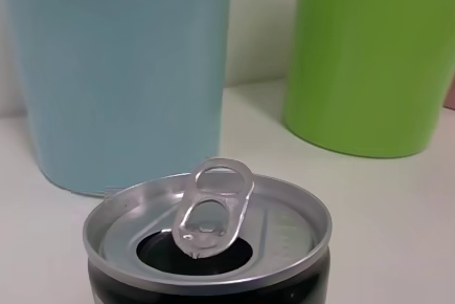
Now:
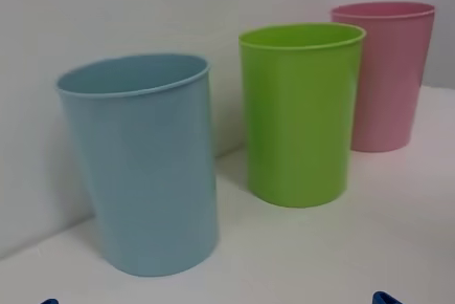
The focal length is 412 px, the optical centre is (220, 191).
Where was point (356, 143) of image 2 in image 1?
[454, 95]
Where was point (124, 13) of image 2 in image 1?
out of view
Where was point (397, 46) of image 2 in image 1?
out of view
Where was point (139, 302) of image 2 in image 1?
[48, 224]
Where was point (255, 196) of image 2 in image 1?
[289, 129]
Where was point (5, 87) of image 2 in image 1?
out of view
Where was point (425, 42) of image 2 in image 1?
out of view
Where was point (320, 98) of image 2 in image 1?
out of view
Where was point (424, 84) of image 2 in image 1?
out of view
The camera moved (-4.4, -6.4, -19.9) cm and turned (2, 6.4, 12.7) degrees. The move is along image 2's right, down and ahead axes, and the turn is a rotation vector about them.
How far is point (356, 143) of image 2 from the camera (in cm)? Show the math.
In image 1: (454, 95)
Lens distortion: small
Corrected for the turn = (454, 95) rotated by (-2, -6.4, -12.7) degrees = (372, 73)
Parallax in y = 73 − 143 = -70 px
Pixels from centre = 73 − 191 = -118 px
Depth = (focal length × move down − pixels from centre × move ahead) / parallax = (412 × (-6.4) − (-118) × (-19.9)) / (-70) = (-2636.8 − 2348.2) / (-70) = -4985 / (-70) = 71.2 cm
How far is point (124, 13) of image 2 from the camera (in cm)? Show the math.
In image 1: out of view, so can't triangulate
Estimated depth ≈ 52.5 cm
